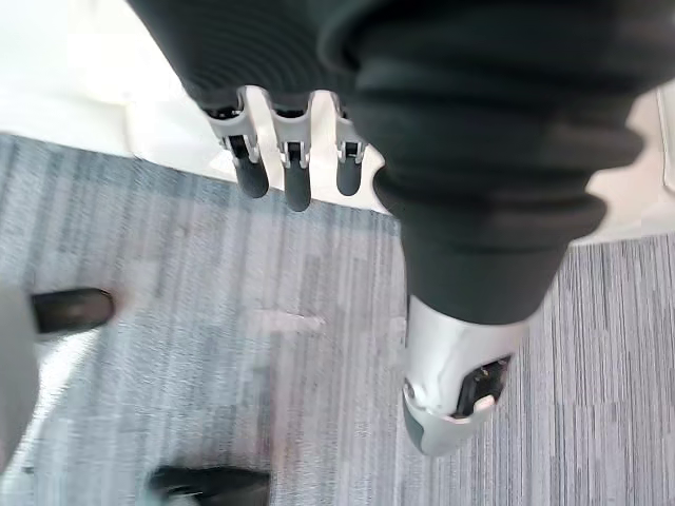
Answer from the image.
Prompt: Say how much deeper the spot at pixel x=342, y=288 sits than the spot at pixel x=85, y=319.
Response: 19 centimeters.

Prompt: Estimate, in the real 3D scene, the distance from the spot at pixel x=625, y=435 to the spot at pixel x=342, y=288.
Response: 117 centimeters.

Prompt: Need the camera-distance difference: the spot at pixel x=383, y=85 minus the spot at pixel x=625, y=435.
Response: -101 centimeters.

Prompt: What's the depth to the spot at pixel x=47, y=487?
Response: 44 centimeters.

